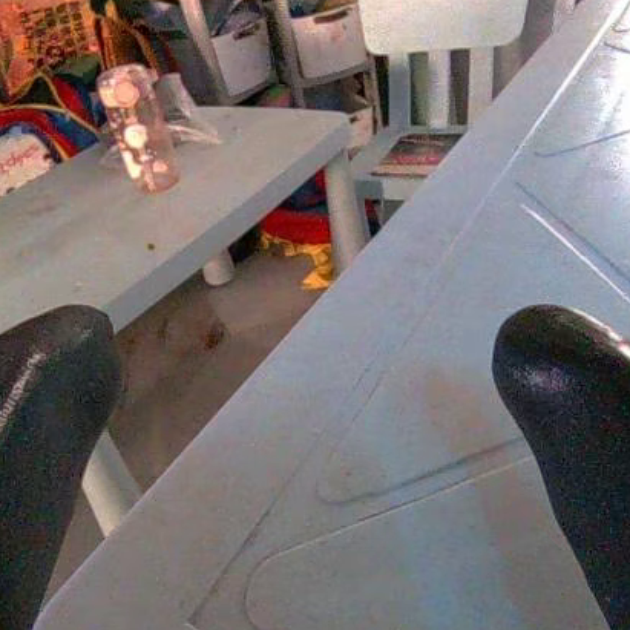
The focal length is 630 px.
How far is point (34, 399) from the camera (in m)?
0.073
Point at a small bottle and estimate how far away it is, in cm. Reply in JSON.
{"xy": [135, 114], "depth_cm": 91.4}
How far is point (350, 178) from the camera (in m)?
1.112
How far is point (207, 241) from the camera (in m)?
0.854
